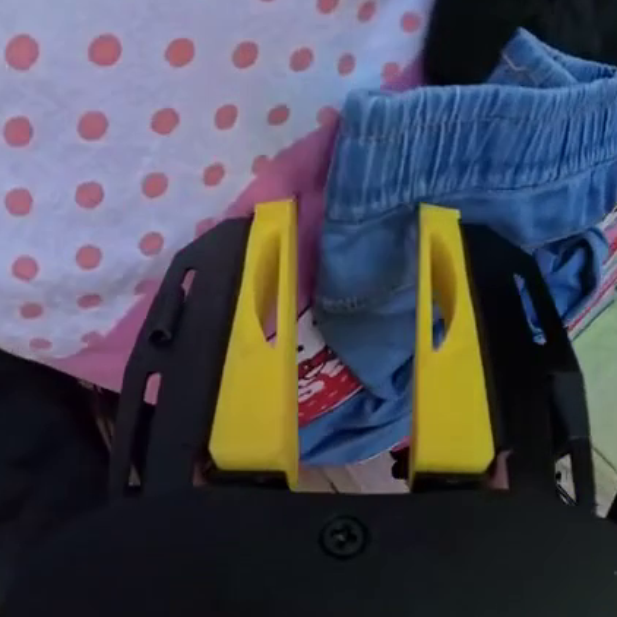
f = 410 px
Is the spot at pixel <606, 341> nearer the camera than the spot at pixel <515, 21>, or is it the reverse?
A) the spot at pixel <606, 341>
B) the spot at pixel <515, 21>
B) the spot at pixel <515, 21>
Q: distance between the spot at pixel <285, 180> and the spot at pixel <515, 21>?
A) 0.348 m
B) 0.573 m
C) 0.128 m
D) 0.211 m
C) 0.128 m
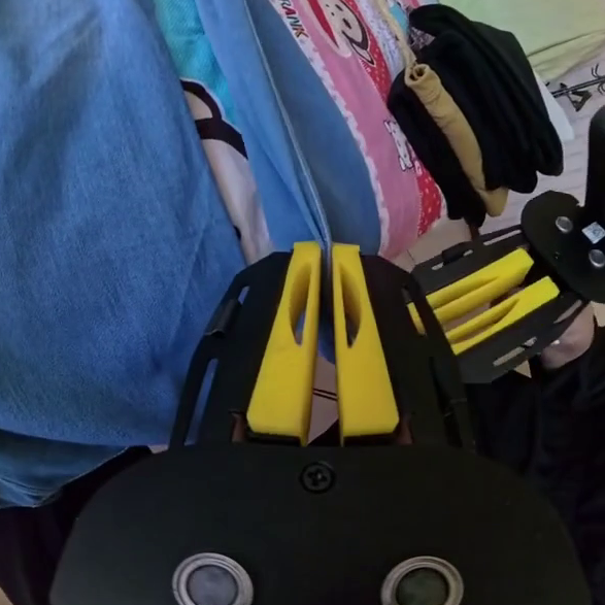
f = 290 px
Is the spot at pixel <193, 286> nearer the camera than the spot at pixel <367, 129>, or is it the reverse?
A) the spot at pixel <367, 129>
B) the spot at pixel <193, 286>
B) the spot at pixel <193, 286>
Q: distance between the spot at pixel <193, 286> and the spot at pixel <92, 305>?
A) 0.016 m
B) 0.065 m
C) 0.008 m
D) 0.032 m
B) 0.065 m
